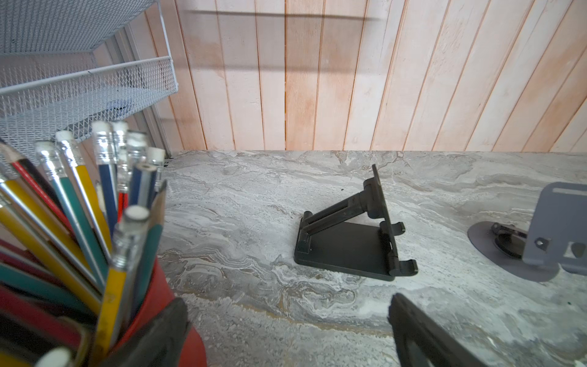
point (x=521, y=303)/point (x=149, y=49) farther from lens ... point (x=149, y=49)
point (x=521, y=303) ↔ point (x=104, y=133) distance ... 365 mm
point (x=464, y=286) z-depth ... 222 mm
